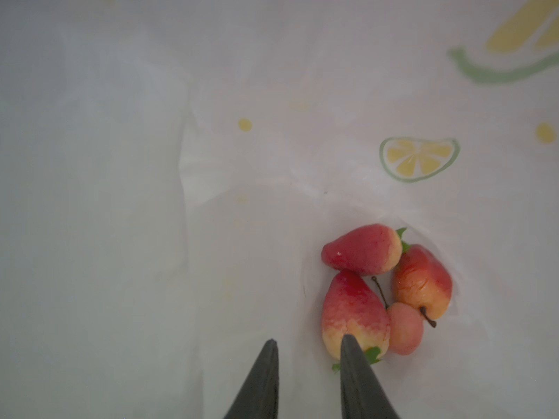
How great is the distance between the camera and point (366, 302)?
0.591 ft

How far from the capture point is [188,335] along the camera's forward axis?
0.18m

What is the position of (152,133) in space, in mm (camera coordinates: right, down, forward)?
(-143, -81, 272)

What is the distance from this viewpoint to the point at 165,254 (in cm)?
20.9

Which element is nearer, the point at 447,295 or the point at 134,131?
the point at 447,295

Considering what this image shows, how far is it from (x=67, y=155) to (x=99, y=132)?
0.04 m

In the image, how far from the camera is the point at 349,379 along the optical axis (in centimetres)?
7.3

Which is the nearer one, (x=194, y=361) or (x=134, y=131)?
(x=194, y=361)

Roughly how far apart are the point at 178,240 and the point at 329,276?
0.15 metres

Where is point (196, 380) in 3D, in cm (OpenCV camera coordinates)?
(-5.8, 11.3, 16.8)

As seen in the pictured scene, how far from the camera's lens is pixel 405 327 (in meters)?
0.19

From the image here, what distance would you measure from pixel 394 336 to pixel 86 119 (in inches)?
14.38

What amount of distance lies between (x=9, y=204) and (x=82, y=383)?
15.1 cm

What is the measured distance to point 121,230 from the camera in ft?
0.69

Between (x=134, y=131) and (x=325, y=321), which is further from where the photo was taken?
(x=134, y=131)

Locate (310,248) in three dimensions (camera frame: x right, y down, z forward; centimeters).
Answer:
(3.3, 3.8, 24.3)

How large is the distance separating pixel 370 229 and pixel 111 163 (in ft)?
0.85

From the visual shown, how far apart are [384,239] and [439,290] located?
0.07 metres

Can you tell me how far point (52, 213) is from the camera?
0.674 feet

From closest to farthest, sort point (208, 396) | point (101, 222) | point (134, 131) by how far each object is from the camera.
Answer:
point (208, 396) < point (101, 222) < point (134, 131)

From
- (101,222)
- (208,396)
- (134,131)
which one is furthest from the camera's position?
(134,131)

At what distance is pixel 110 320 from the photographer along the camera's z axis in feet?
0.58

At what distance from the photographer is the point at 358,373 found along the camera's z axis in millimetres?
71
